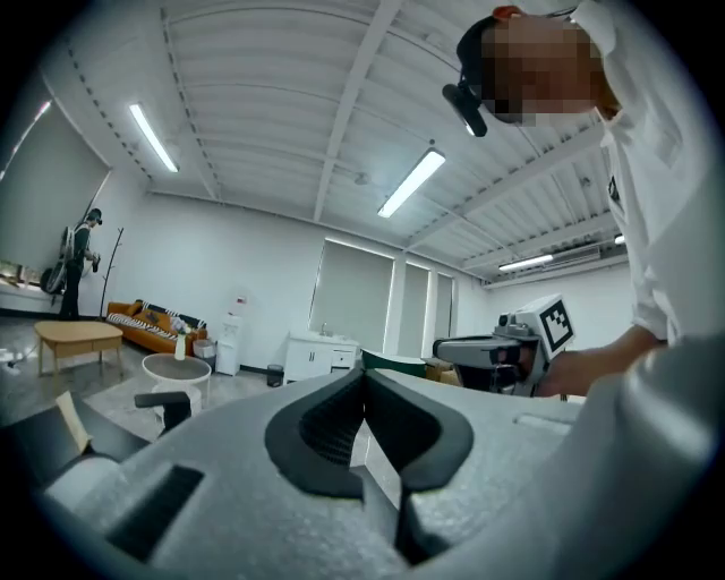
Question: Is the distance from the camera to the spot at pixel (446,324) greater than the distance to the spot at pixel (324,350)? Reply YES or NO.
Answer: YES

Question: What distance is the spot at pixel (322,253) from the camera at?
Answer: 10.3 feet

Question: Verify: the spot at pixel (395,220) has smaller depth from the camera than the spot at pixel (233,308). Reply YES or NO.
Answer: NO

